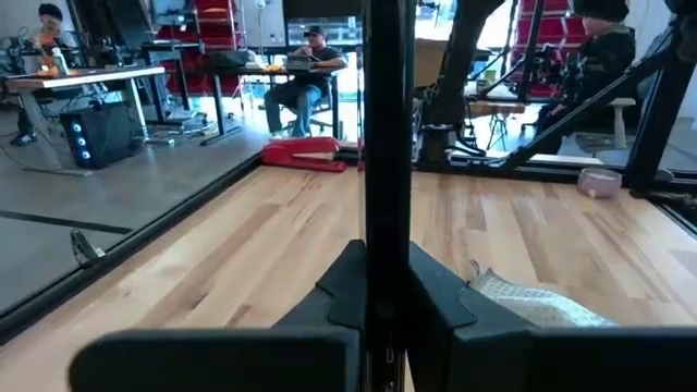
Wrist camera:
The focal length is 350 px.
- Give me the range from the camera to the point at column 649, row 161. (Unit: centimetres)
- 60.6 centimetres
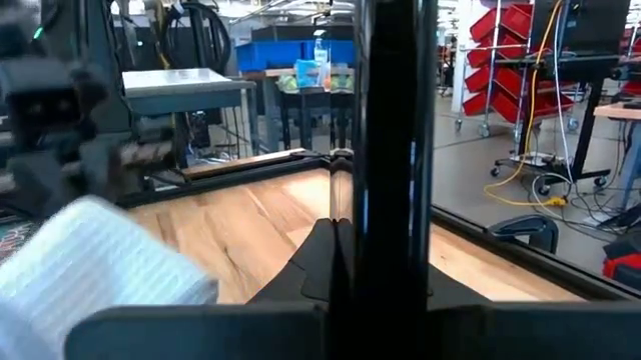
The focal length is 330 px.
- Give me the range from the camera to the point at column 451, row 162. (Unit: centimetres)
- 312.9 centimetres
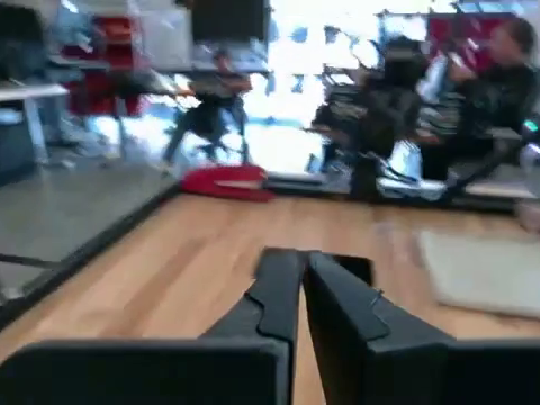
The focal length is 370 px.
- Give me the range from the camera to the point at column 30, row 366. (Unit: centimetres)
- 3.4 centimetres
